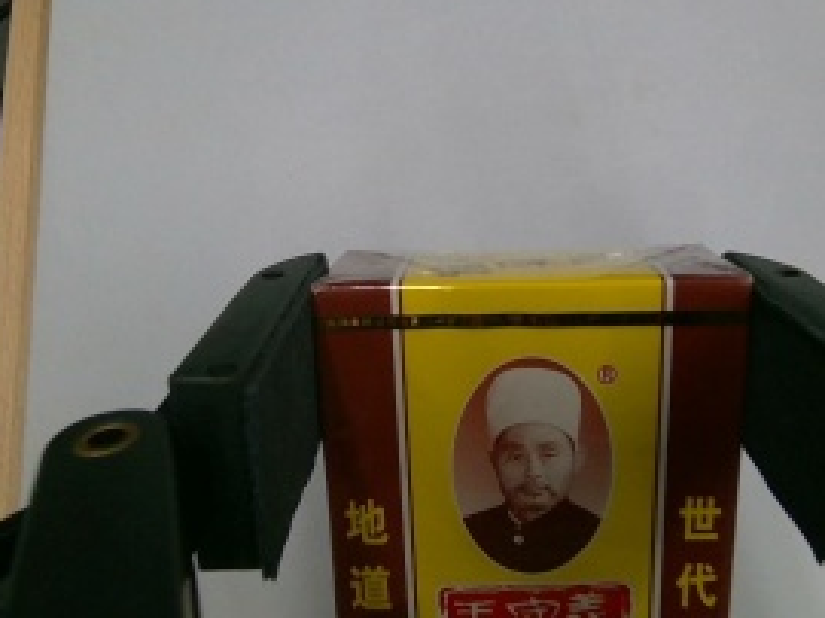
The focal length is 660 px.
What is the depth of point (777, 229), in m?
0.21
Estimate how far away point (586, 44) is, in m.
0.23
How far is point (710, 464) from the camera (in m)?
0.08
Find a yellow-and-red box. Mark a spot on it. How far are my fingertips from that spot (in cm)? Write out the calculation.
Where the fingertips would meet: pixel (517, 290), depth ≈ 11.2 cm
Yellow-and-red box: pixel (534, 372), depth ≈ 8.0 cm
Ahead = object depth − fingertip depth = 8.0 − 11.2 = -3.2 cm
Right of the fingertips ≈ 0.0 cm
Down from the fingertips ≈ 0.8 cm
Straight-line distance = √(ahead² + right² + down²) = √((-3.2)² + 0.0² + 0.8²) = 3.3 cm
